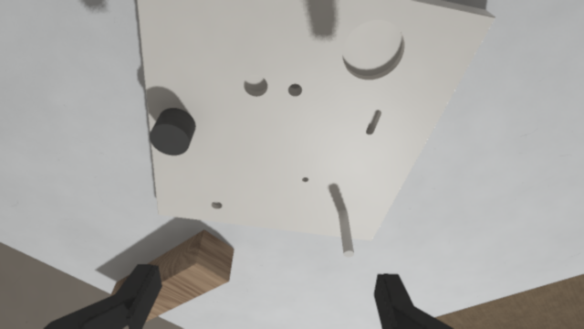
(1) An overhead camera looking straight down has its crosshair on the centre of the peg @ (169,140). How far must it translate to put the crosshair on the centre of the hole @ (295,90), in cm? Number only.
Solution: 7.9
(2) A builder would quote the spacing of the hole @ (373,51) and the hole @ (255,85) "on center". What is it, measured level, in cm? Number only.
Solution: 7.0
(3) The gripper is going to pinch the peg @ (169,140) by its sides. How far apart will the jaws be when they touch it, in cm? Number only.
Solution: 2.4
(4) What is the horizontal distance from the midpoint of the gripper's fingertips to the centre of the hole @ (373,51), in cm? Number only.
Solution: 8.9
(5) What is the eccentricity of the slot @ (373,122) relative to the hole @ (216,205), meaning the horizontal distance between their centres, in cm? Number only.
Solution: 13.6
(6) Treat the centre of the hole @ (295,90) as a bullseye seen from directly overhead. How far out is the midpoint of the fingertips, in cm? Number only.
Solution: 4.7
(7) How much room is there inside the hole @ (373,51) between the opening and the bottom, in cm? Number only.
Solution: 0.5
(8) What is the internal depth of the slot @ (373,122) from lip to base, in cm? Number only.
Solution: 0.6
